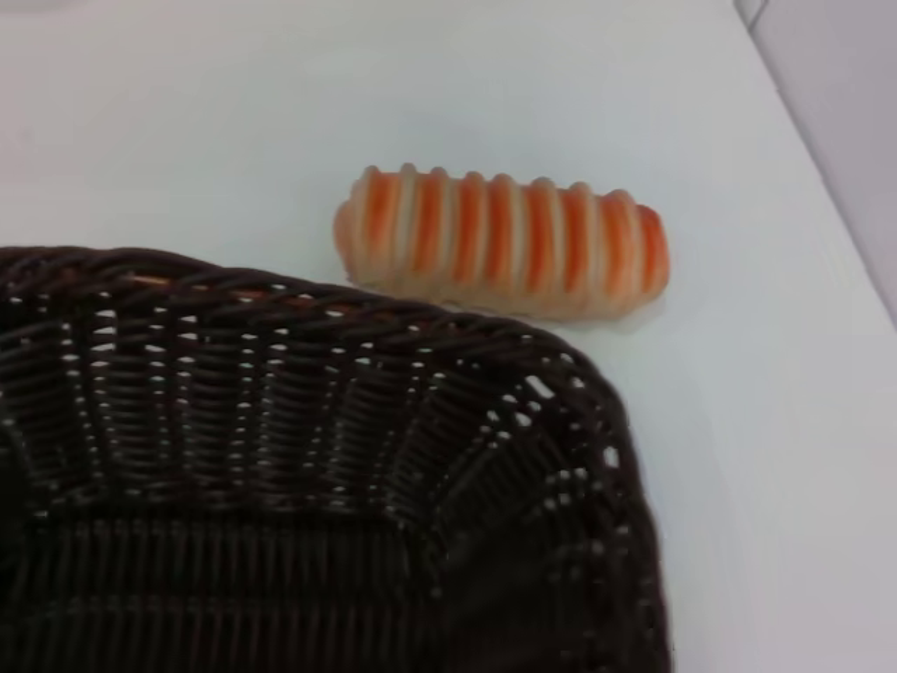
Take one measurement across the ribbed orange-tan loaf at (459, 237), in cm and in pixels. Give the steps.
Actual size ≈ 14.3 cm
Edges: (334, 222), (669, 263)
Size in pixels = sqrt((669 - 334)^2 + (263 - 222)^2) = 337 px
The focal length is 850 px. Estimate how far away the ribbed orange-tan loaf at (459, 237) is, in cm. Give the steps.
Depth = focal length * actual size / size in pixels = 850 * 14.3 / 337 = 36.1 cm
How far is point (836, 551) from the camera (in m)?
0.344
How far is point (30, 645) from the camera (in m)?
0.252
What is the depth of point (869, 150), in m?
0.446
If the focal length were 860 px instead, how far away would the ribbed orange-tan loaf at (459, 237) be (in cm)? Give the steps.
Depth = focal length * actual size / size in pixels = 860 * 14.3 / 337 = 36.5 cm
